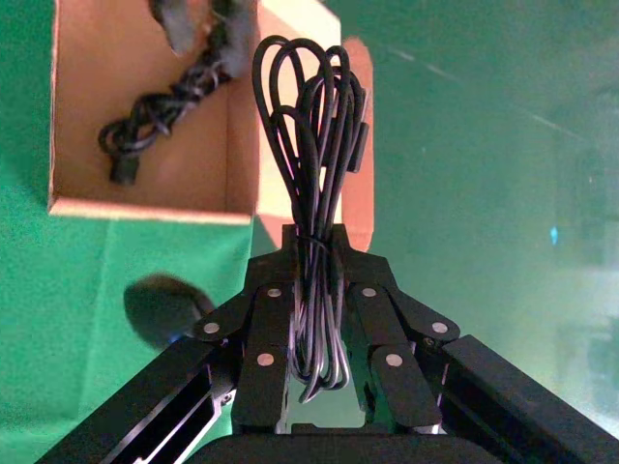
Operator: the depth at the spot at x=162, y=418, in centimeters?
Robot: 8.1
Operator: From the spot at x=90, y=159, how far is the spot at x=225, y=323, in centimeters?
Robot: 33.4
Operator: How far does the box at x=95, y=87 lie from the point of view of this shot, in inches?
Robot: 14.9
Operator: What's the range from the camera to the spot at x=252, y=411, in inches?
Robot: 3.0
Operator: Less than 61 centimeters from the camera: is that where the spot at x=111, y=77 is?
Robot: yes
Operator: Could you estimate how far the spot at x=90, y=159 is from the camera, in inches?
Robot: 14.7
